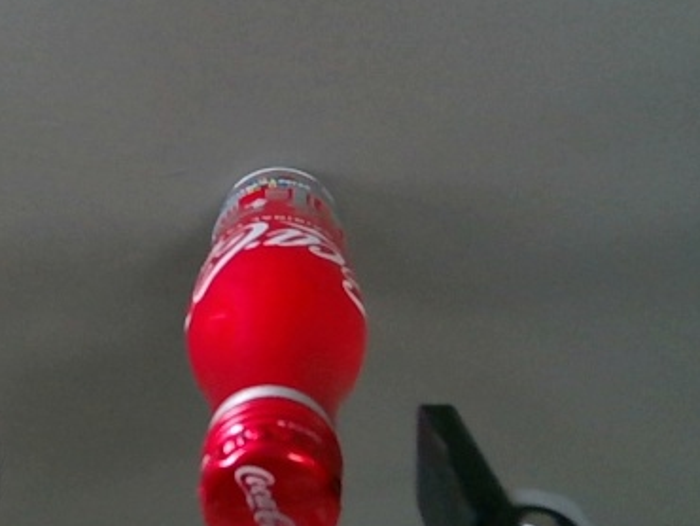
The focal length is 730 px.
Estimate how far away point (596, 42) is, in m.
0.28
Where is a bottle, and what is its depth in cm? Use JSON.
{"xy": [275, 328], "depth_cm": 17.9}
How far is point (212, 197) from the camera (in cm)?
30.1
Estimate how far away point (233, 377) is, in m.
0.17
